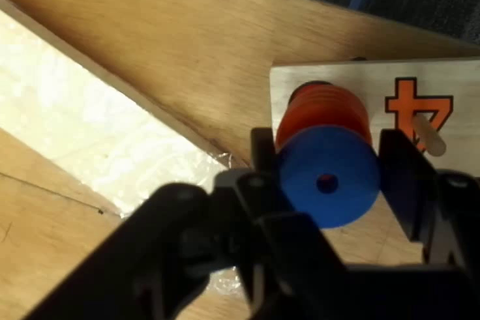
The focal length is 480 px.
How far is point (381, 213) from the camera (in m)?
0.238
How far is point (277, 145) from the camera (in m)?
0.182
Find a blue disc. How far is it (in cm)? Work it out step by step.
Location: (328, 163)
Endpoints: (301, 131), (360, 216)
Size in pixels = √((360 - 301)² + (216 - 131)²) = 103 px
Actual size ≈ 3.5 cm
Distance from the camera = focal length × actual size / size in pixels = 480 × 3.5 / 103 = 16.3 cm
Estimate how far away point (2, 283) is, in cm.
29.3
